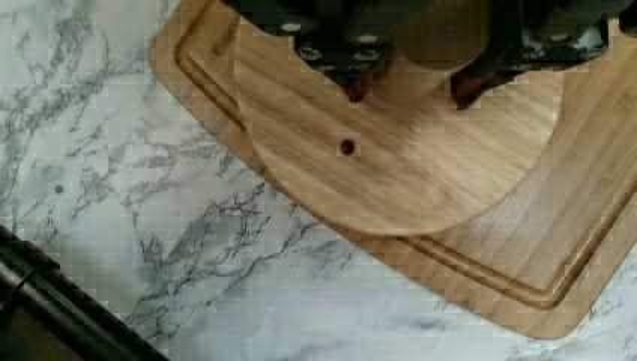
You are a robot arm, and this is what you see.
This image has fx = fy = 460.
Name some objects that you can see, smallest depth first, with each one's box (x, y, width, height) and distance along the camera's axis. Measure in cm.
black plastic part: [0, 227, 168, 134]; 21.2 cm
wooden cutting board: [150, 0, 487, 338]; 24.9 cm

